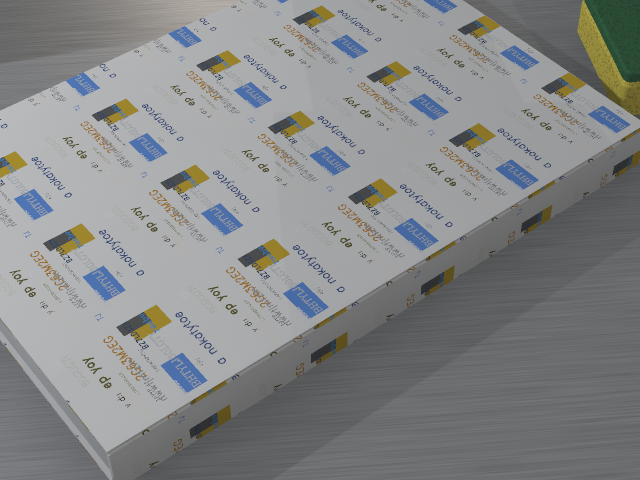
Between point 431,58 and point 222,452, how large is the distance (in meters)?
0.201

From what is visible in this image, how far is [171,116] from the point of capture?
50.8cm

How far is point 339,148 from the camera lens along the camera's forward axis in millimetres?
494

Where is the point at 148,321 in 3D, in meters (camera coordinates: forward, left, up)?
(0.434, 0.059, -0.028)

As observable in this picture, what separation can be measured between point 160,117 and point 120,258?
78 millimetres

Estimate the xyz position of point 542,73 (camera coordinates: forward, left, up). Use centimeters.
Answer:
(52.4, -9.3, 6.9)

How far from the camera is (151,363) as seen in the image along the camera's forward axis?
421 millimetres

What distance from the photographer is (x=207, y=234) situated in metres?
0.462

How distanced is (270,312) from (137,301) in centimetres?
4.7

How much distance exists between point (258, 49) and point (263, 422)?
18.0 centimetres

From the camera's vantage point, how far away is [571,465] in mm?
415

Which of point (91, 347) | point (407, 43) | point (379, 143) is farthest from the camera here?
point (407, 43)

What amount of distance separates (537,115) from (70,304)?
0.200 meters

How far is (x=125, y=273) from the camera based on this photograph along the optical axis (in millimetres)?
449

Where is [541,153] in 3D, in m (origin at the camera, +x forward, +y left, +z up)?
(0.490, -0.086, 0.034)

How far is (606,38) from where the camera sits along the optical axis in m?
0.535

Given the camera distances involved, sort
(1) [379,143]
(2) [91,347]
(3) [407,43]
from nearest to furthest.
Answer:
1. (2) [91,347]
2. (1) [379,143]
3. (3) [407,43]

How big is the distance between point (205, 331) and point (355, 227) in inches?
2.82

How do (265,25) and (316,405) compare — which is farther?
(265,25)

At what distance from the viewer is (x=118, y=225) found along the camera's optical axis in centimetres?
46.6

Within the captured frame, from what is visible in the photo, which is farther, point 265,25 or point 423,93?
point 265,25

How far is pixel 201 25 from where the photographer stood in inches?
21.66
